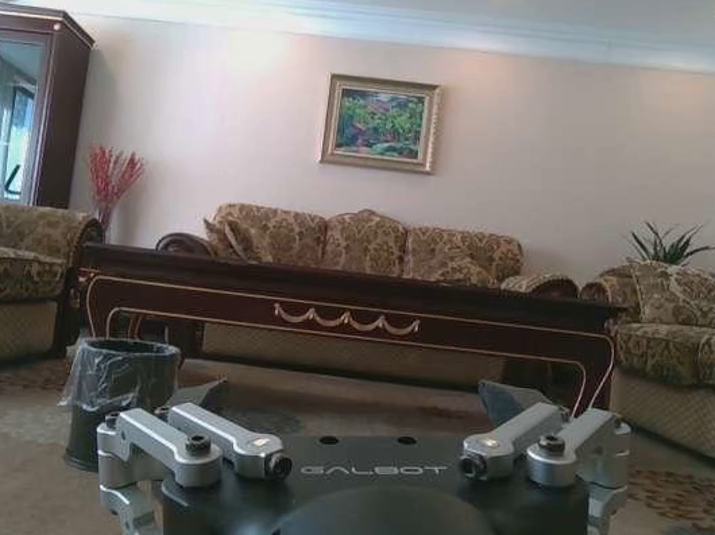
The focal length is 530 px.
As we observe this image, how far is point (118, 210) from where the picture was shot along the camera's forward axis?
12.223 feet

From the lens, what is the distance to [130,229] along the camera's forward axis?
12.206 ft

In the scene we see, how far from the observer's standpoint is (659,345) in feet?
6.65

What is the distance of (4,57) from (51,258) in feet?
7.22

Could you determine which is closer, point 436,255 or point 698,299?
point 698,299

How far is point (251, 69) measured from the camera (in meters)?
3.81

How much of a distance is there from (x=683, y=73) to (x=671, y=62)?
115 mm

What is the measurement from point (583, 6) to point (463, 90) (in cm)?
92.2

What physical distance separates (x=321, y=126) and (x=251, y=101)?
1.778ft

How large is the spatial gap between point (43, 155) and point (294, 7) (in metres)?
2.04

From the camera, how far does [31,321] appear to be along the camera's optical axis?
6.674ft

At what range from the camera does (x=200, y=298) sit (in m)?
1.65

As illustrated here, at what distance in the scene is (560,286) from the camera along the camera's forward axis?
9.052 ft

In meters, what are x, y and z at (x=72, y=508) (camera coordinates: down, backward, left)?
(0.434, -0.914, 0.512)

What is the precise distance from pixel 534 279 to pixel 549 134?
146.7cm

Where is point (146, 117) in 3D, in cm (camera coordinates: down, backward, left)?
(-109.4, -377.0, 154.0)

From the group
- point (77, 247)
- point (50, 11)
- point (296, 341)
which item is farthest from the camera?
point (50, 11)

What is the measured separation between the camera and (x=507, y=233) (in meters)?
3.76

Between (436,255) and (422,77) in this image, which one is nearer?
(436,255)

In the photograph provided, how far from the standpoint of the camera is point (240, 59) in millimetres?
3812

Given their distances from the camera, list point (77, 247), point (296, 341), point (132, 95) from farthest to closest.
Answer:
1. point (132, 95)
2. point (296, 341)
3. point (77, 247)

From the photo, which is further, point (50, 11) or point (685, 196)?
point (685, 196)

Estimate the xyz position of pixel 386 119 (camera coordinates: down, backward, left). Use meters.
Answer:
(-1.062, -3.802, -0.203)
